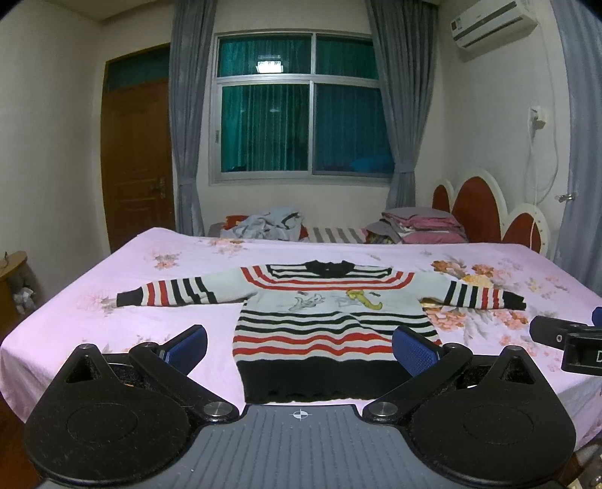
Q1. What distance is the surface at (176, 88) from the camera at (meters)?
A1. About 1.87 metres.

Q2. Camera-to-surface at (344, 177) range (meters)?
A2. Somewhere near 2.42 metres.

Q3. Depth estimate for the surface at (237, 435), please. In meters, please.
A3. About 0.05 metres.

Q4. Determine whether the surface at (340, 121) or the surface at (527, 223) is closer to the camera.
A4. The surface at (527, 223) is closer to the camera.

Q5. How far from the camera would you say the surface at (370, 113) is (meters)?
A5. 2.25 metres or so.

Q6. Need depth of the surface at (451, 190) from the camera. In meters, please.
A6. It's 2.06 metres away.

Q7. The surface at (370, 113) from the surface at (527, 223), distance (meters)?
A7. Approximately 1.68 metres.

